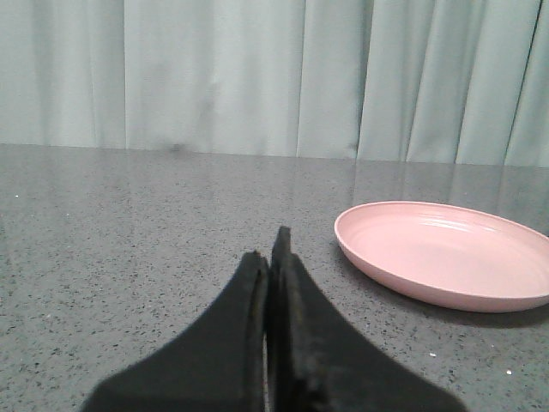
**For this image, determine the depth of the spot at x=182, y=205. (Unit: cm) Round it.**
51

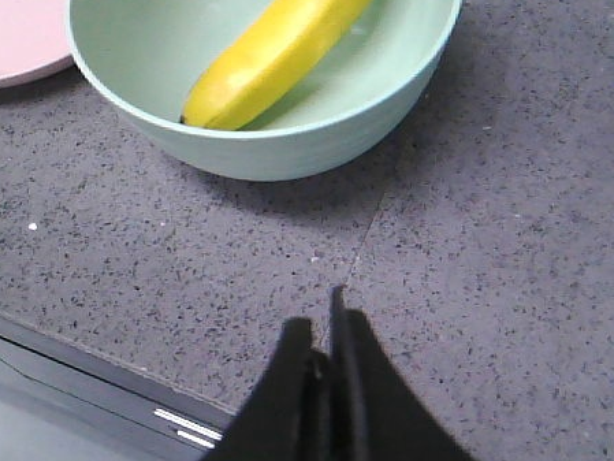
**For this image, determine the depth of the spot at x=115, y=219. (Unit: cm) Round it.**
38

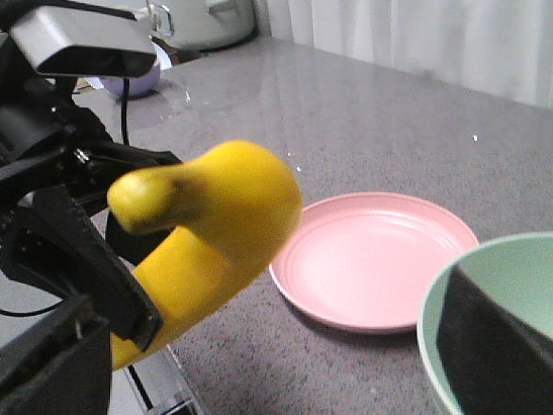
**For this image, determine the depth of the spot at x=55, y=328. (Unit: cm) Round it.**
9

